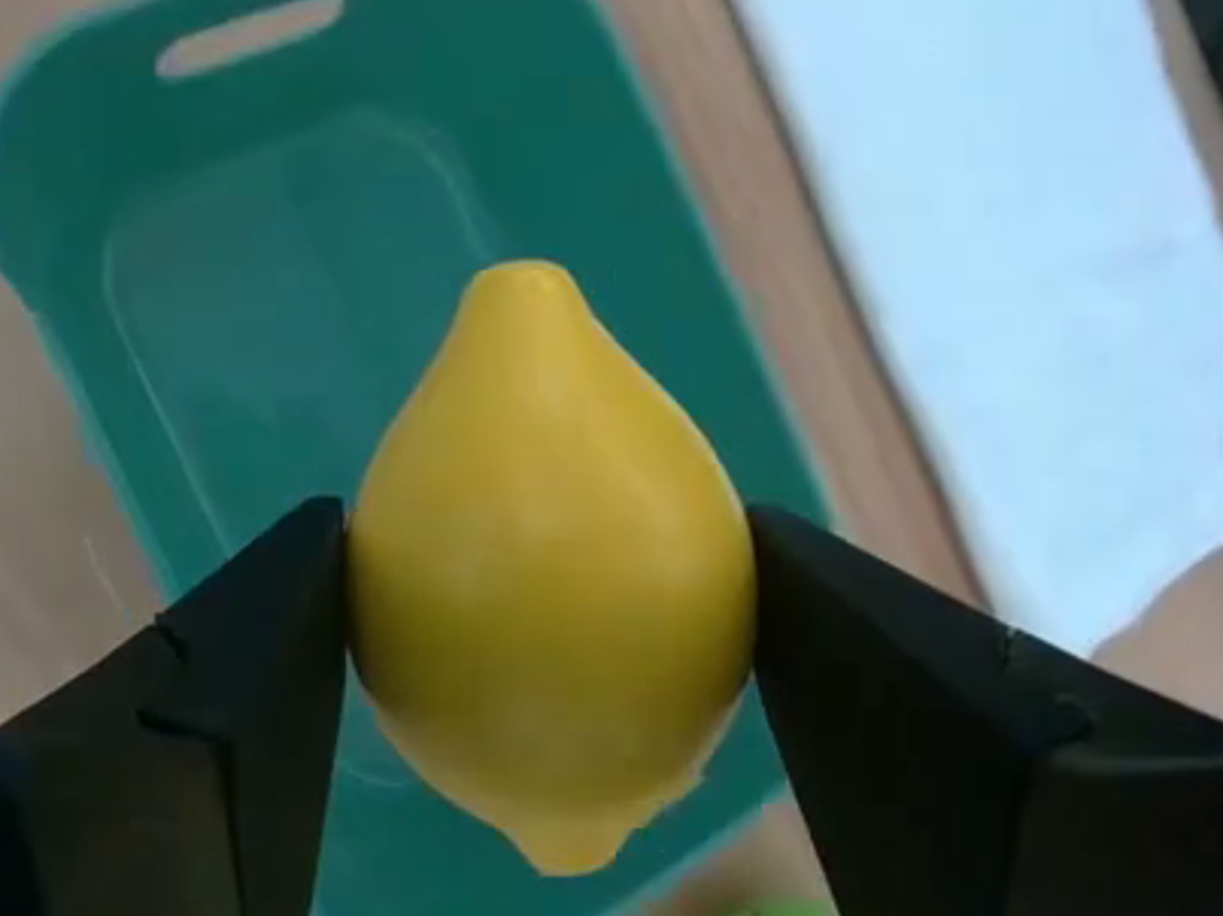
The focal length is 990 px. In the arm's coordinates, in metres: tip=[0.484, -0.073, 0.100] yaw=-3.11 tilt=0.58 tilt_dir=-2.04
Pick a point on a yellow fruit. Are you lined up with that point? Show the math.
Yellow fruit: pixel (547, 529)
Spot straight below the gripper: (569, 559)
Error right in the picture ≈ -0.009 m
Error up in the picture ≈ 0.002 m
Picture right, in the arm's axes = (cos(yaw), sin(yaw)) = (cos(-3.11), sin(-3.11)) = (-1.000, -0.032)
Picture up, in the arm's axes = (-sin(yaw), cos(yaw)) = (0.032, -1.000)
Move = error right · picture right + error up · picture up = -0.009 · (-1.000, -0.032) + 0.002 · (0.032, -1.000) = (0.009, -0.002) m
New position = tip + move = (0.484, -0.073) + (0.009, -0.002) = (0.493, -0.075) m
Distance to move = √(0.009² + (-0.002)²) = 0.009 m
Lined up (within 0.02 m)? 0.009 < 0.02, so yes
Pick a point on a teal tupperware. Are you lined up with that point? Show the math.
Teal tupperware: pixel (244, 213)
Spot straight below the gripper: (569, 559)
Error right in the picture ≈ -0.032 m
Error up in the picture ≈ 0.067 m
Picture right, in the arm's axes = (cos(yaw), sin(yaw)) = (cos(-3.11), sin(-3.11)) = (-1.000, -0.032)
Picture up, in the arm's axes = (-sin(yaw), cos(yaw)) = (0.032, -1.000)
Move = error right · picture right + error up · picture up = -0.032 · (-1.000, -0.032) + 0.067 · (0.032, -1.000) = (0.034, -0.066) m
New position = tip + move = (0.484, -0.073) + (0.034, -0.066) = (0.518, -0.139) m
Distance to move = √(0.034² + (-0.066)²) = 0.074 m
Lined up (within 0.02 m)? 0.074 ≥ 0.02, so no
